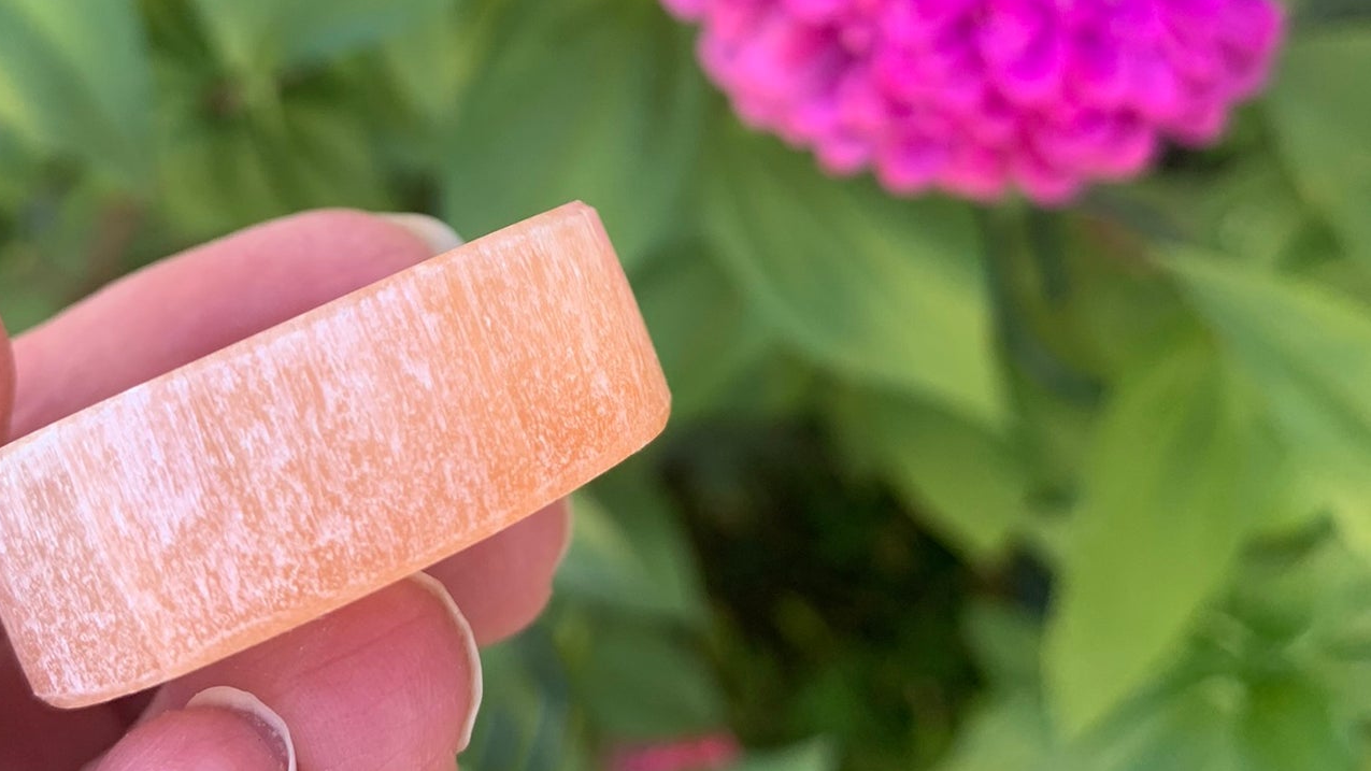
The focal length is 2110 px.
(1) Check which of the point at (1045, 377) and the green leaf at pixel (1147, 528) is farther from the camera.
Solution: the point at (1045, 377)
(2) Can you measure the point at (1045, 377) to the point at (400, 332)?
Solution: 23 centimeters
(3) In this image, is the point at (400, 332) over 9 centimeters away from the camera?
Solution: yes
